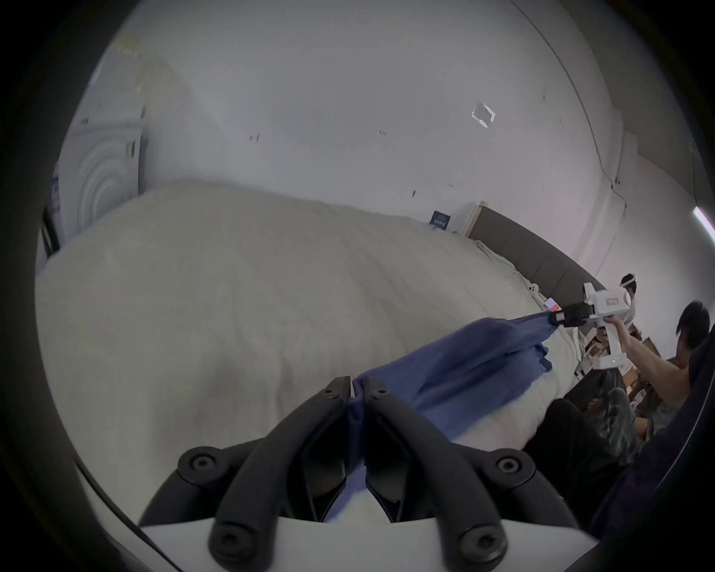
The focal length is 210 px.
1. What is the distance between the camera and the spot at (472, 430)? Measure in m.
Estimated at 0.227 meters.
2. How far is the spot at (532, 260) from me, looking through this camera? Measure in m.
Around 0.990 meters.
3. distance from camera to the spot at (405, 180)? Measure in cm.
It's 117.8 centimeters away.
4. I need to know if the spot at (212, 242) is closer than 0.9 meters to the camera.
yes
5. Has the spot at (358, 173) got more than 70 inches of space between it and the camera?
no
